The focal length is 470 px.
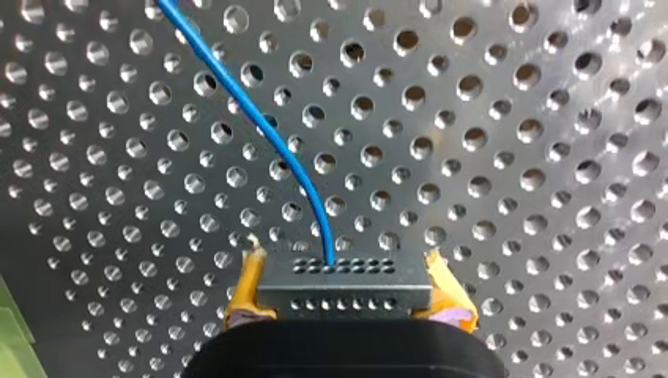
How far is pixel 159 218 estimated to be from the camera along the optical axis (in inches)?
8.76

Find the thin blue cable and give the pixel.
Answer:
[267, 129]

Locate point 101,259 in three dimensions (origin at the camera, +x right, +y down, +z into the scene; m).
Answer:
(-0.117, 0.028, 0.238)

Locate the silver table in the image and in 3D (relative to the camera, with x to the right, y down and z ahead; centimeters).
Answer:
(511, 158), at (6.9, -1.7, 18.8)

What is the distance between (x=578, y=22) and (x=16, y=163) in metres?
0.24

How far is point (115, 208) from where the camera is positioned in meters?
0.22

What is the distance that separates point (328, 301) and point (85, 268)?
17.2cm

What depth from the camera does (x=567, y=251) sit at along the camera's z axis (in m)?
0.20

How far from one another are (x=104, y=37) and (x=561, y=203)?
19.4 cm

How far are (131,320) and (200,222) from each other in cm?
7.8

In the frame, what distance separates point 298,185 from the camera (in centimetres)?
20.4

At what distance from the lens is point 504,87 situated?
0.17m

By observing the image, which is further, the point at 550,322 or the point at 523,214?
the point at 550,322

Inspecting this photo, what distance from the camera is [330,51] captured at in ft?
0.58

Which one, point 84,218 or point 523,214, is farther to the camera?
point 84,218

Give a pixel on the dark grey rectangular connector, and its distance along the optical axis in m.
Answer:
(344, 285), 0.121 m

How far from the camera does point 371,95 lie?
18.3cm

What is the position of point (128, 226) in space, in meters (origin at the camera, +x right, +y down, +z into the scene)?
(-0.099, 0.011, 0.227)

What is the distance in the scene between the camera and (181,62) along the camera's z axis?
0.616ft

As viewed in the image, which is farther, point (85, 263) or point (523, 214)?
point (85, 263)
